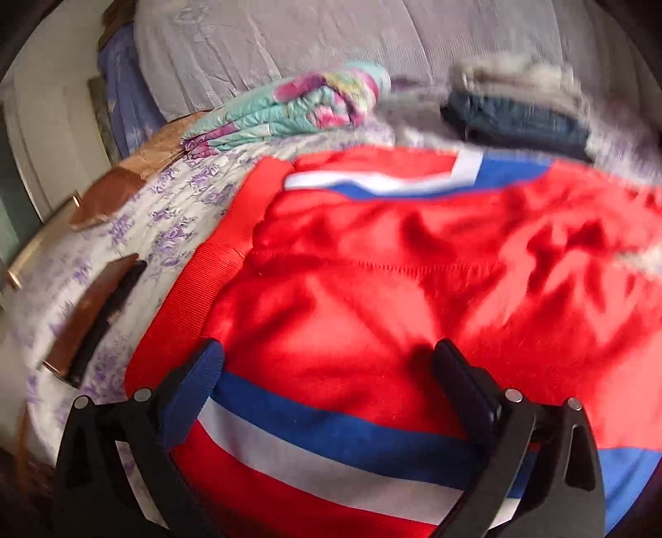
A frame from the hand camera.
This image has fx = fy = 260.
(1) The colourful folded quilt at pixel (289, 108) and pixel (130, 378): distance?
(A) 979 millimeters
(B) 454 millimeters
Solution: B
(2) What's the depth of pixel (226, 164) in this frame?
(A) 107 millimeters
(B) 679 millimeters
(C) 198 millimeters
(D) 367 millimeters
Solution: D
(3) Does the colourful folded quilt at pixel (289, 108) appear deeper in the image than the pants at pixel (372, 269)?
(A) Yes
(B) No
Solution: A
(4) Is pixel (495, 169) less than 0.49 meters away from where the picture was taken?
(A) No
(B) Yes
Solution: B
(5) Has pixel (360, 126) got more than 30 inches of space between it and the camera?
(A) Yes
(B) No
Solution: B
